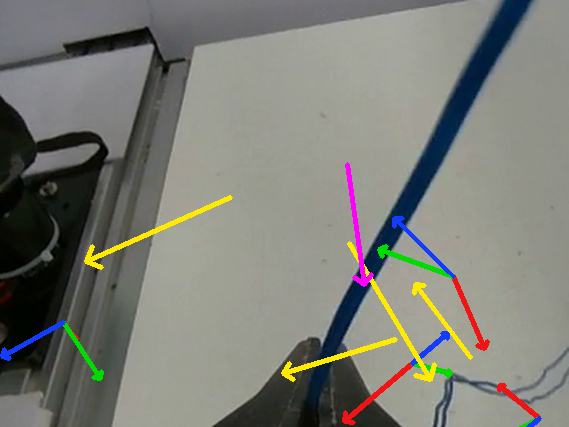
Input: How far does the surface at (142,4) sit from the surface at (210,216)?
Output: 0.314 meters.
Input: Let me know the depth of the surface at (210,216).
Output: 0.502 meters.
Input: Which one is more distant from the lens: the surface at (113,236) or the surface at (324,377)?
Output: The surface at (113,236).
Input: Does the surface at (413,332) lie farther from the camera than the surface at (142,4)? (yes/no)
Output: No.
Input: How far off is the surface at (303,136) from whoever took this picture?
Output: 0.549 meters.
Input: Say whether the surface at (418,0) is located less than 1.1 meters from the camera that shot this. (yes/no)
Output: Yes.
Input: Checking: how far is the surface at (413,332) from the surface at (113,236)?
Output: 0.260 meters.
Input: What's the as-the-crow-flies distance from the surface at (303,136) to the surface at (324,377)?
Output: 0.444 meters.
